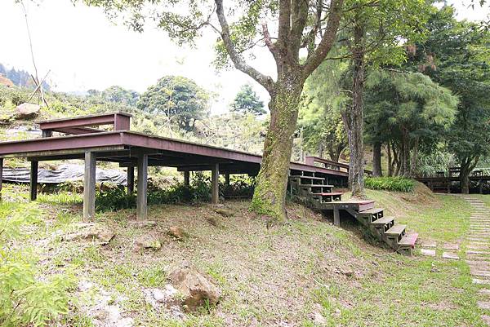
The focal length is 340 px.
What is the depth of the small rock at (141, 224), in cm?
445.3
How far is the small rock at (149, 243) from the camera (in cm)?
387.9
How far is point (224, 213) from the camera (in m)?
6.004
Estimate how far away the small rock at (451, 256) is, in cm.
650.0
